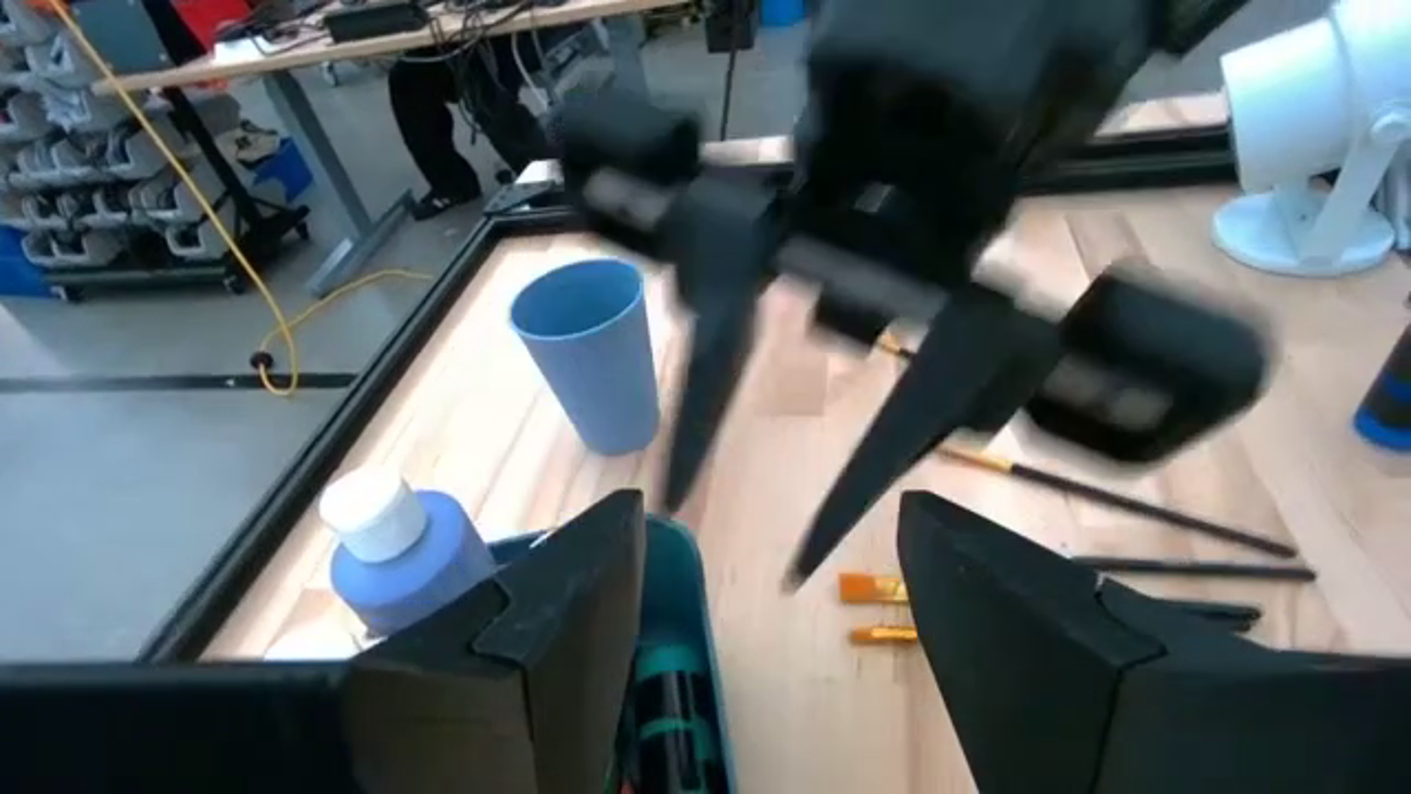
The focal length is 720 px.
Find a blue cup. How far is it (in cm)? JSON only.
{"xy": [580, 307], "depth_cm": 44.8}
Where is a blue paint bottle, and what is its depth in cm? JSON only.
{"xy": [408, 554], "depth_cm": 23.8}
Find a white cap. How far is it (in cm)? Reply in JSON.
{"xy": [369, 506], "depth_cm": 23.0}
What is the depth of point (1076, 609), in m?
0.066
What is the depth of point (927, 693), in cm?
31.9
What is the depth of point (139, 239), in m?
2.690
